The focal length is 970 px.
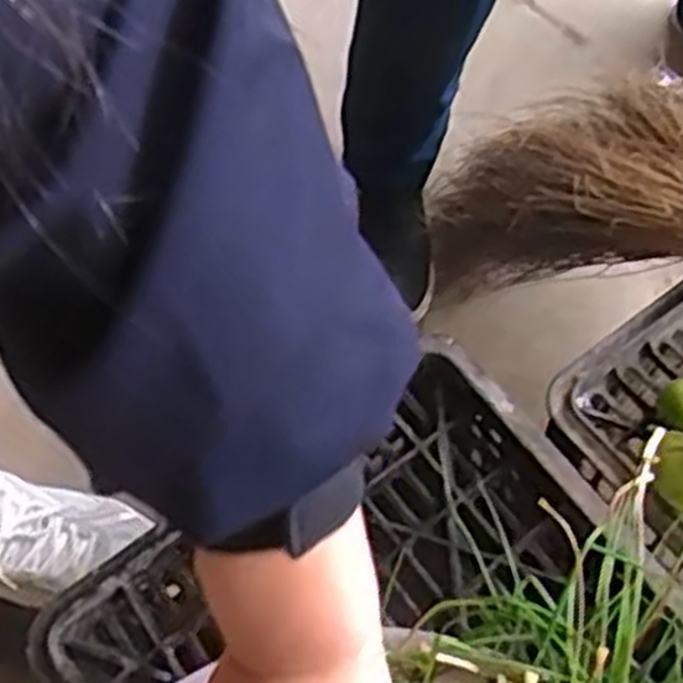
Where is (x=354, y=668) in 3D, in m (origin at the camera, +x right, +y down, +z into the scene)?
(0.005, 0.121, 0.372)

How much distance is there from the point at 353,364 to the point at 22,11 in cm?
14.3

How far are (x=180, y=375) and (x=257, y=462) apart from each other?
0.146 feet

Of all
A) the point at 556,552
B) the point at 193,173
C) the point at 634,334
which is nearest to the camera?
the point at 193,173

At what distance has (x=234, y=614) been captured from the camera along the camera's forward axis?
0.365m

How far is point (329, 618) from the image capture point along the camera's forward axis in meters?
0.365

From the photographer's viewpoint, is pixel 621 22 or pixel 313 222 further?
pixel 621 22

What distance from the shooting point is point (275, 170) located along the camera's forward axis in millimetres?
251

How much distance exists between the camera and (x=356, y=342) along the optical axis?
12.18 inches

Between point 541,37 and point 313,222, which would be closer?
point 313,222

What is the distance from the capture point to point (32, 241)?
249 mm

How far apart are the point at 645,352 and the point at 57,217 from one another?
21.87 inches

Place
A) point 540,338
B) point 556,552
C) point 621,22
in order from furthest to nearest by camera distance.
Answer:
1. point 621,22
2. point 540,338
3. point 556,552

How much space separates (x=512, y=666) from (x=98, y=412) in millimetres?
258

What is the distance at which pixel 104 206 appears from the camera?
23.7 centimetres

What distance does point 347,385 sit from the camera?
309 mm

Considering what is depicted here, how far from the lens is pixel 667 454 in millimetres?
639

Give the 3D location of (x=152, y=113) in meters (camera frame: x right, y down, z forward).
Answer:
(-0.043, -0.052, 0.220)

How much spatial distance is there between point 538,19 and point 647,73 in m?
0.245

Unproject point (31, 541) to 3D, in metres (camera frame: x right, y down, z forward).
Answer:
(-0.249, 0.159, 0.808)

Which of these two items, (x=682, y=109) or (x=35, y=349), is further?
(x=682, y=109)

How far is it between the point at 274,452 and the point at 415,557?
0.352 m

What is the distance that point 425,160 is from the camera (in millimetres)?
929
